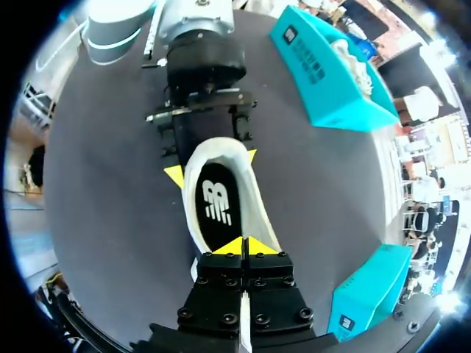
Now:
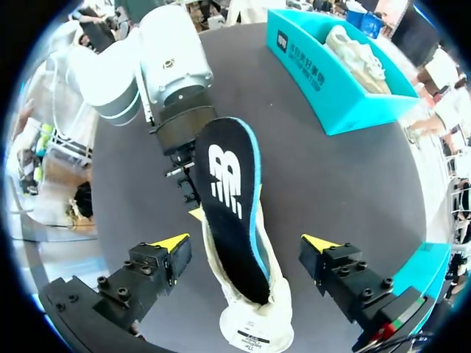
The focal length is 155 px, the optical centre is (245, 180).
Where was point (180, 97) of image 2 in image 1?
[200, 36]
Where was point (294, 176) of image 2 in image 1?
[279, 155]
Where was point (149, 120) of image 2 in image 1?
[146, 53]
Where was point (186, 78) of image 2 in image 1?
[213, 21]
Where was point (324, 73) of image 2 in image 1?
[326, 70]
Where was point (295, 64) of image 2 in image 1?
[296, 57]
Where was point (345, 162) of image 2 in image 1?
[325, 153]
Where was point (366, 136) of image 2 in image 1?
[344, 136]
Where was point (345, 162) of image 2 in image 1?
[325, 154]
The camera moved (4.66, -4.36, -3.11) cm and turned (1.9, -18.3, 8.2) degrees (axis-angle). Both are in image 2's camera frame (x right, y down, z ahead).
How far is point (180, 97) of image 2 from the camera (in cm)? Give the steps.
Match in image 1: (200, 36)
Lens distortion: too large to triangulate
Depth ~ 15.8 cm
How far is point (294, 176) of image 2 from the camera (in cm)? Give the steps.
Match in image 1: (279, 155)
Lens distortion: small
With the camera's turn undone = (279, 155) rotated by (-1.9, 18.3, -8.2) degrees = (332, 148)
Disparity in x = 332 - 294 = 38 px
Pixels from centre = 332 - 245 = 87 px
Depth = (focal length * move right - pixels from centre * move ahead) / disparity = (155 * 4.66 - 87 * (-3.11)) / 38 = (722.3 - (-270.57)) / 38 = 992.87 / 38 = 26.1 cm
